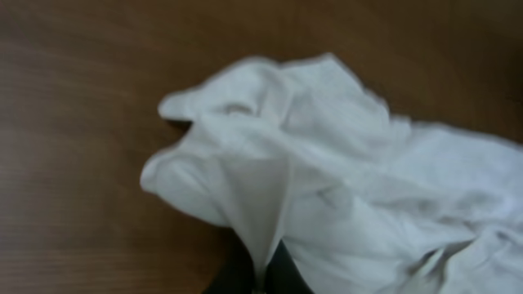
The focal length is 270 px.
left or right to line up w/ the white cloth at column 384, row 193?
Right.
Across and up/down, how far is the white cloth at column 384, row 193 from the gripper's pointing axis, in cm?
Right 9.6 cm, down 5.0 cm.
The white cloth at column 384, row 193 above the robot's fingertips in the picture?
Yes.
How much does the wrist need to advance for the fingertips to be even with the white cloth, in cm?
9.8 cm.
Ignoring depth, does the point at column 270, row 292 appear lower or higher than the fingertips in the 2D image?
Lower.
